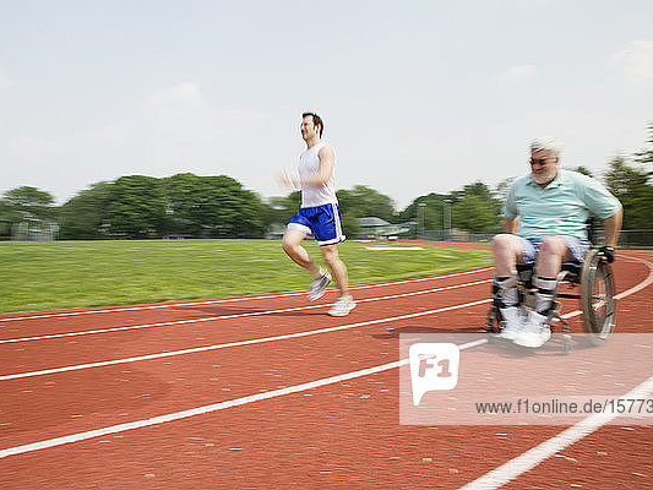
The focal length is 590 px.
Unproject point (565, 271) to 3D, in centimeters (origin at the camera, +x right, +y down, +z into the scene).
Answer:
(182, 20, 453)

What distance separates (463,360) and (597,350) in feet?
3.51

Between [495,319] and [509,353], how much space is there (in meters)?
0.81

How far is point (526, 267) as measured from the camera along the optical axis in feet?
15.0

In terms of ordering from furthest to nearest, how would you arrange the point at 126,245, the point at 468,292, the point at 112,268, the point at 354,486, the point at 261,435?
1. the point at 126,245
2. the point at 112,268
3. the point at 468,292
4. the point at 261,435
5. the point at 354,486

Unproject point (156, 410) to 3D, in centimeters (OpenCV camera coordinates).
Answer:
(-90, 87, 311)

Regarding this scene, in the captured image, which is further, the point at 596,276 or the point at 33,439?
the point at 596,276

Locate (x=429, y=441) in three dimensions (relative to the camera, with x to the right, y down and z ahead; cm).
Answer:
(45, 86, 258)

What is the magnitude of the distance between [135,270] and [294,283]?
4.25 m

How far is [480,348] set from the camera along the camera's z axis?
4461 mm

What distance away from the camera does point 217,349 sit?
4.73 m

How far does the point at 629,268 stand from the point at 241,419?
11516 mm

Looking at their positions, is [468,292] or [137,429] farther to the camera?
[468,292]

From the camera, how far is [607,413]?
2889 mm

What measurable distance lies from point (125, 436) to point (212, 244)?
29.4m

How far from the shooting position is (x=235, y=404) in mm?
3196

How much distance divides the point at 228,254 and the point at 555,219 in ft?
54.2

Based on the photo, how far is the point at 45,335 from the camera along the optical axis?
5.60m

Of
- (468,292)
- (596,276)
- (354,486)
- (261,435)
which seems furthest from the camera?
(468,292)

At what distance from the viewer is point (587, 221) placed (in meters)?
4.87

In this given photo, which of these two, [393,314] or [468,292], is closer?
[393,314]

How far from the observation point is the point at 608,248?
181 inches

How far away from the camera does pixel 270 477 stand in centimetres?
223
